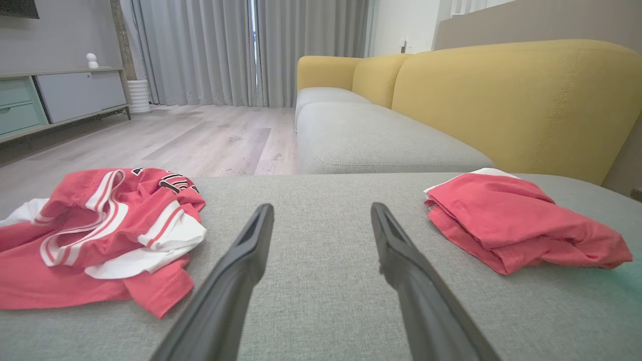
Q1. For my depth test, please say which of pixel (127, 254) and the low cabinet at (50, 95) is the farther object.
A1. the low cabinet at (50, 95)

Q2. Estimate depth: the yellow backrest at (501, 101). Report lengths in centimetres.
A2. approximately 75cm

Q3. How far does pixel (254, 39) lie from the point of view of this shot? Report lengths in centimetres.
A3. approximately 319cm

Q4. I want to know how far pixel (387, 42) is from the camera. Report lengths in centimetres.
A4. approximately 252cm

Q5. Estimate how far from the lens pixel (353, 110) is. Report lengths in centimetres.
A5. approximately 119cm

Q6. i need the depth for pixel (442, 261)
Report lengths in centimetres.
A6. approximately 25cm

